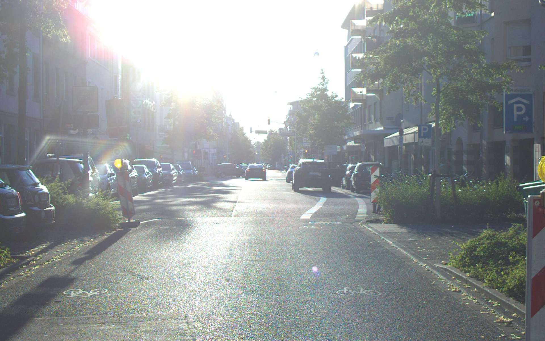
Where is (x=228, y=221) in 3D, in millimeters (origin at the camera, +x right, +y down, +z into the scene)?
(-991, 1262, 22802)

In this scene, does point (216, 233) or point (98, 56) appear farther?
point (98, 56)

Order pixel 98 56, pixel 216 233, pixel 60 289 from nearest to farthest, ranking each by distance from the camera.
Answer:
pixel 60 289
pixel 216 233
pixel 98 56

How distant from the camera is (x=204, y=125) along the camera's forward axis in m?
75.9

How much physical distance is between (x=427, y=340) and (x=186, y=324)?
7.25 feet

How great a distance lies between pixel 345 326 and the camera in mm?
8929

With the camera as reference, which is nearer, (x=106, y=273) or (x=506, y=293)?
(x=506, y=293)

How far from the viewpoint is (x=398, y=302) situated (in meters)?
10.4

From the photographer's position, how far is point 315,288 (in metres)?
11.5

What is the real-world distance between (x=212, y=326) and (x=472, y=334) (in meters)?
2.30

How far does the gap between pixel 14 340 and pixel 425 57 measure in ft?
48.9

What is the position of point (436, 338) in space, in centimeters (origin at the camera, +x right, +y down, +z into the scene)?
(142, 147, 837)

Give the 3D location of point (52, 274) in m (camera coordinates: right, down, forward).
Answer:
(-2.92, 1.43, 13.00)

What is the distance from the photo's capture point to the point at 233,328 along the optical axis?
8.66 m

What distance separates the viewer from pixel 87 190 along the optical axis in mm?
25256

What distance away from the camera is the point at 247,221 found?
22958 millimetres

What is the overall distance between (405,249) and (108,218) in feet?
24.8

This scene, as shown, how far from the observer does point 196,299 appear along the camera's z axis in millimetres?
10455

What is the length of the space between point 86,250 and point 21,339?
8.05m

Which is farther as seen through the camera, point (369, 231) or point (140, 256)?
point (369, 231)

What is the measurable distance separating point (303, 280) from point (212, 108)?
6560 centimetres

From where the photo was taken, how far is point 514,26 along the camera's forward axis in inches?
1392

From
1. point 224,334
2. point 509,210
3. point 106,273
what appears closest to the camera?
point 224,334
